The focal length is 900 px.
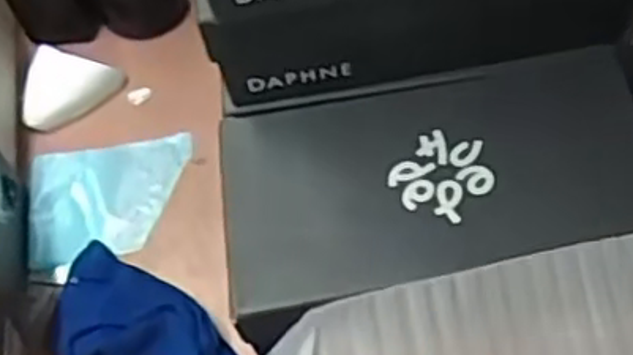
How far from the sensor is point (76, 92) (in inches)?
31.90

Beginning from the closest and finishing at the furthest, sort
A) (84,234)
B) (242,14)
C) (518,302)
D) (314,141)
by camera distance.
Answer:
(518,302)
(242,14)
(314,141)
(84,234)

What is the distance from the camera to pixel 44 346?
67.9 centimetres

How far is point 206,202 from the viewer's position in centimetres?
73.1

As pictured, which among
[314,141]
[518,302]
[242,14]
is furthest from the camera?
[314,141]

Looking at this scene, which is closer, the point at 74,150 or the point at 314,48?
the point at 314,48

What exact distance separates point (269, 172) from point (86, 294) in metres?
0.17

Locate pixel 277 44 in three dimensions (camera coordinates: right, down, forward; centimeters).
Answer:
(-2.4, -8.7, 60.7)

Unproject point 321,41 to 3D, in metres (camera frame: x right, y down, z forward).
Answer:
(0.004, -0.089, 0.606)

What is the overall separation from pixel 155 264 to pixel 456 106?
10.36 inches

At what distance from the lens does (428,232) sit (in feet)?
1.95

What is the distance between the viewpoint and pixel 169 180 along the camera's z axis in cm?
75.8

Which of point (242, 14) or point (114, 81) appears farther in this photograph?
point (114, 81)

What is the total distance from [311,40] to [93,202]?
9.72 inches

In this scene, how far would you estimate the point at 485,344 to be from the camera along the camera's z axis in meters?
0.47

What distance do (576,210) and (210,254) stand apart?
0.28m

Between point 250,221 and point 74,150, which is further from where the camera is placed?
point 74,150

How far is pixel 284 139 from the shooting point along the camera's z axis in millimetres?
652

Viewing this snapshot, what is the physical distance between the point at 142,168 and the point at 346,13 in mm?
260

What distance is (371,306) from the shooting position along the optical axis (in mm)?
462

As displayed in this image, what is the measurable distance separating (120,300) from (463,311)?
0.977 ft

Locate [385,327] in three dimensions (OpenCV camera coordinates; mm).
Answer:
(36, 77, 463)

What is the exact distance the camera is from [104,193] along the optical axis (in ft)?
2.47
